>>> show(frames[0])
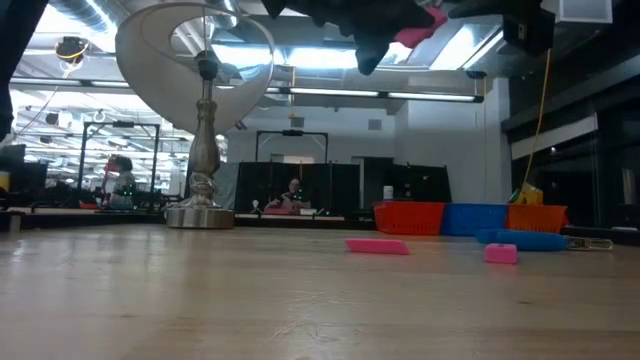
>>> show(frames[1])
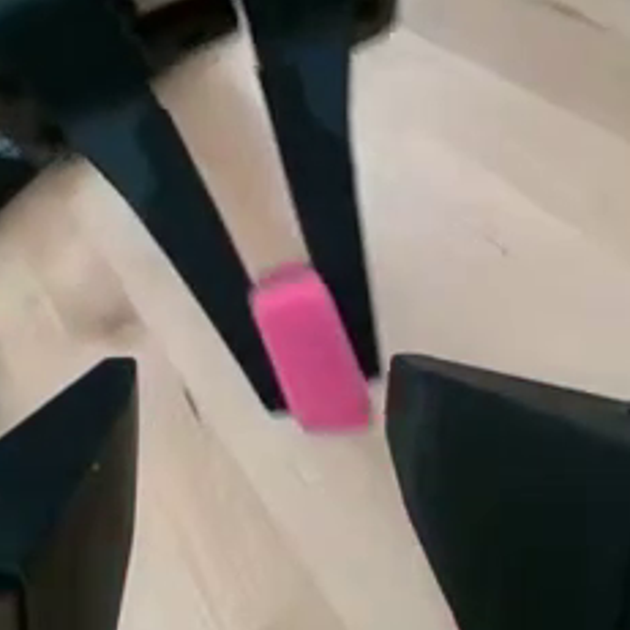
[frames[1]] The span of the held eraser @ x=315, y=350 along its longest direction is 1 inch.
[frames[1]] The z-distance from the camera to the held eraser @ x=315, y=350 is 6 inches.
